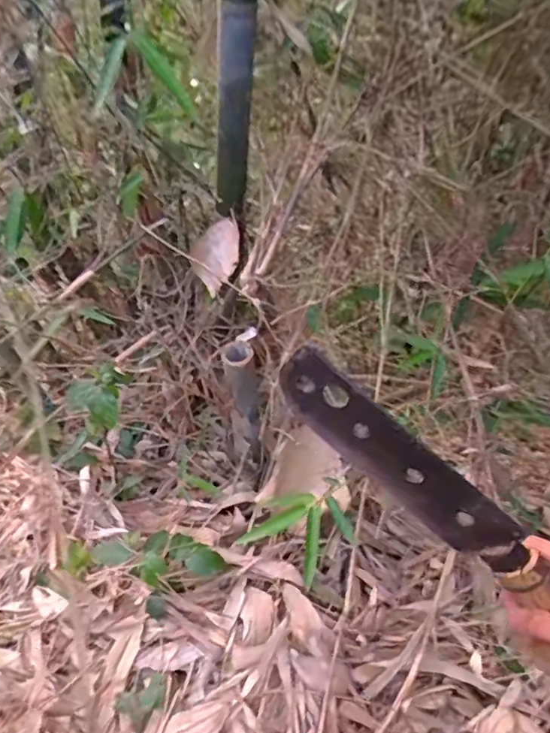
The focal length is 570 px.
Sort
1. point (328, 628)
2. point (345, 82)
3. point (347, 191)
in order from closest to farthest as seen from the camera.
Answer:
point (328, 628) < point (345, 82) < point (347, 191)

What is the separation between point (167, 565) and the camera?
1.304 metres

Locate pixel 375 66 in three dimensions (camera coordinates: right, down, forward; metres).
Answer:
(0.325, -0.978, 1.933)

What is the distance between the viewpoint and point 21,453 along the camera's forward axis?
1.862 m

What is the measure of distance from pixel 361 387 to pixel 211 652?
0.746m

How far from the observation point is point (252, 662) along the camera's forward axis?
1.172m

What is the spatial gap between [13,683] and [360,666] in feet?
2.520

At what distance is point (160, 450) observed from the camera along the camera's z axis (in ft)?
5.818

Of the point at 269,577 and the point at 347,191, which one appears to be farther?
the point at 347,191

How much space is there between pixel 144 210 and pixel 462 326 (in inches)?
41.29

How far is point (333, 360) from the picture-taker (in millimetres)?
1455

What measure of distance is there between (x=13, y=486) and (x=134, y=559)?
67.0 centimetres

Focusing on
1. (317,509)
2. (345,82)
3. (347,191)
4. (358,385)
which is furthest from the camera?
(347,191)

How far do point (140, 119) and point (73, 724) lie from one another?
4.785ft

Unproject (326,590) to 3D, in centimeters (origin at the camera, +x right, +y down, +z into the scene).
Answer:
(13.5, 59.1, 146.9)

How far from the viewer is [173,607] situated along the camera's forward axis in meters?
1.280

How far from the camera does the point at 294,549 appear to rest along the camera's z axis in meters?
1.454

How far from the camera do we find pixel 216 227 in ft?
5.059

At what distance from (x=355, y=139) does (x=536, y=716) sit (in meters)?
1.791

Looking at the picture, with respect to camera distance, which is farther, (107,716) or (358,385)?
(358,385)

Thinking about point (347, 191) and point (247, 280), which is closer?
point (247, 280)

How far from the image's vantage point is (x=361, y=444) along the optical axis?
42.0 cm

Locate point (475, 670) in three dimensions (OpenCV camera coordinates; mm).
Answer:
(440, 667, 1229)
